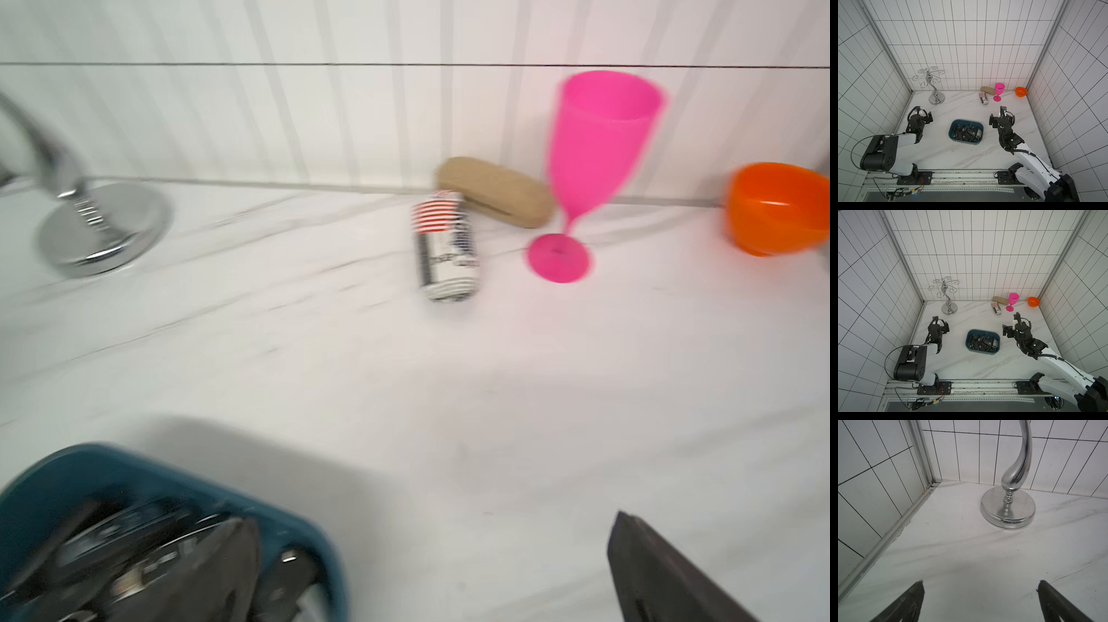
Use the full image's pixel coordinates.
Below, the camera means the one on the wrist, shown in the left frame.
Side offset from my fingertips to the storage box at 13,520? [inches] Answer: left by 11.0 inches
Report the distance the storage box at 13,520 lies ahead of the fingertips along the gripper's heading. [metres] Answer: 0.101 metres
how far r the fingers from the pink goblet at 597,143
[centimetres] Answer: 31.3 centimetres
